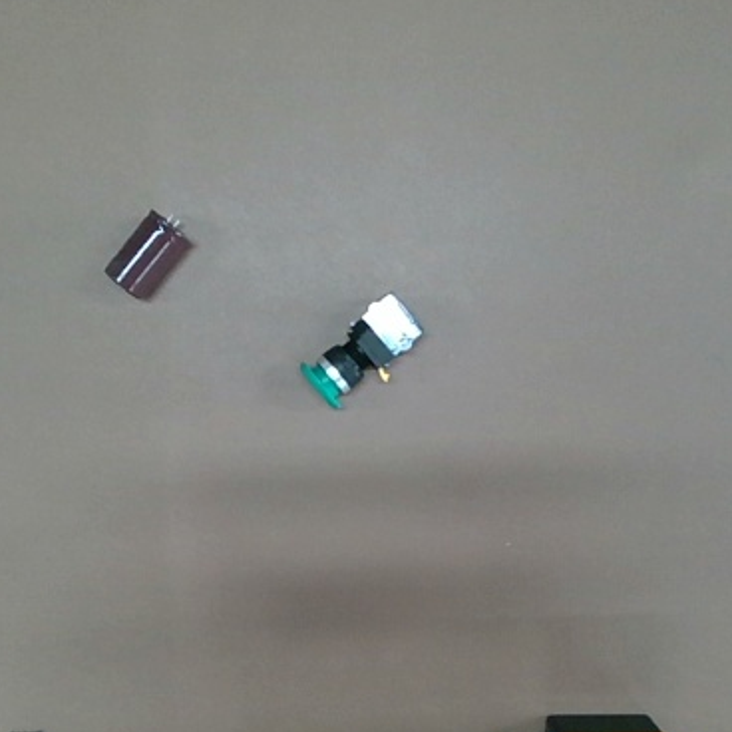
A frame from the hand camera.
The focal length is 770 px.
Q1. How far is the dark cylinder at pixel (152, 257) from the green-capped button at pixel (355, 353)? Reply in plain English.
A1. My estimate is 5.7 inches.

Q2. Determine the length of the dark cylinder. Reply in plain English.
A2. Probably 2.1 inches.

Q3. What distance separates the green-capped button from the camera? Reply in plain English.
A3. 19.6 inches or so.

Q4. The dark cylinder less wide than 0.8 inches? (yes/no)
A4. No

